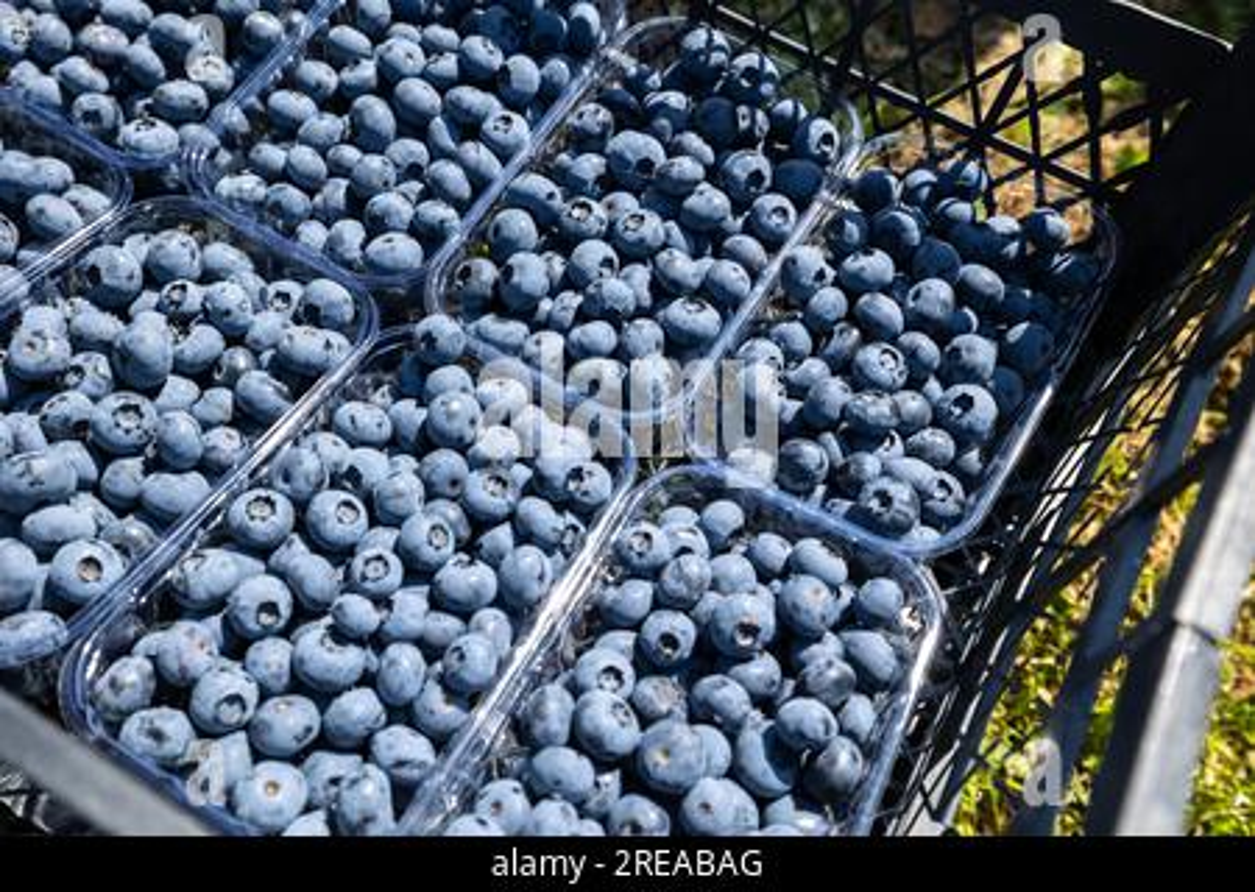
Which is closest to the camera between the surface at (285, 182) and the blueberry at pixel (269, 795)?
The blueberry at pixel (269, 795), I think.
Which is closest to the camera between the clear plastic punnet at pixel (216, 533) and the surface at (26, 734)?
The surface at (26, 734), I think.
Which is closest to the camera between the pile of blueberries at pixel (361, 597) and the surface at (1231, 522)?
The surface at (1231, 522), I think.
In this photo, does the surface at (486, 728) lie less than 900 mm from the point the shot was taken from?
yes
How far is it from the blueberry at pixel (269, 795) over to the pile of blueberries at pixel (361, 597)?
About 5.4 cm apart.
